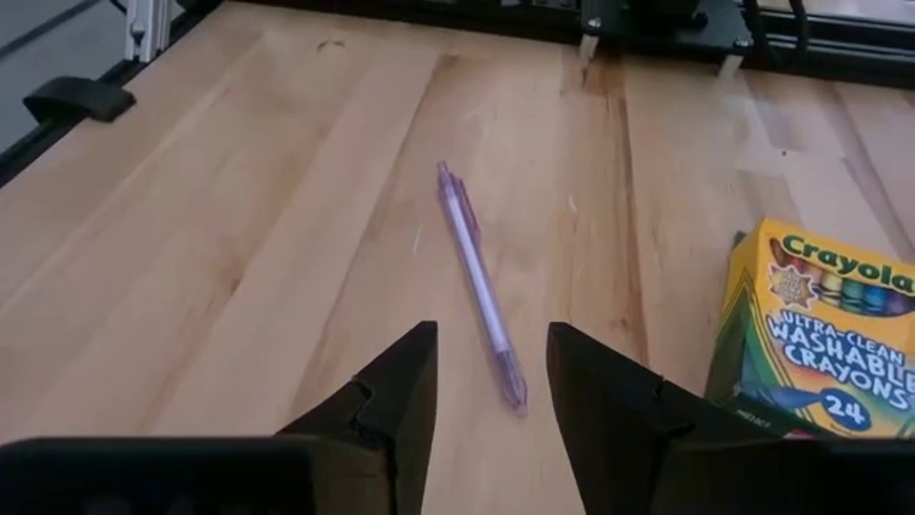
To touch the crayon box @ (811, 374), the robot must shift its gripper 11.9 centimeters right, 4.1 centimeters down and 4.7 centimeters forward.
Measured along the approach axis, the fingertips are short of the translucent pink-purple pen @ (455, 202) by 14.7 centimeters.
Compared with the jaws, the translucent pink-purple pen @ (455, 202) is off to the left.
